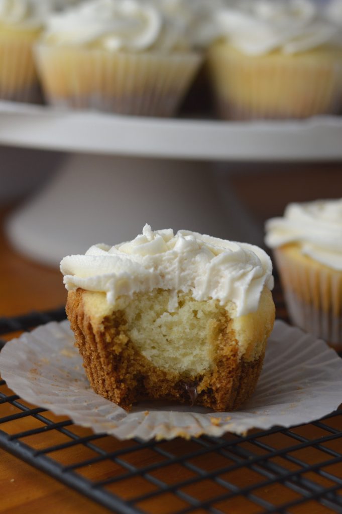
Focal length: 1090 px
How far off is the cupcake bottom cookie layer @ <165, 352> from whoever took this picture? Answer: 13.6 inches
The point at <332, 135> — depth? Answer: 18.4 inches
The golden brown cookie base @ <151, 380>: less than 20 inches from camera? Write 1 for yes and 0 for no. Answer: 1
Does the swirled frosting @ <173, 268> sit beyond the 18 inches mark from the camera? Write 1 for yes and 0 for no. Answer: 0
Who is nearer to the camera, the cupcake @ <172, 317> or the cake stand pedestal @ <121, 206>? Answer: the cupcake
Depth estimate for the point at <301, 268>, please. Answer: 16.7 inches
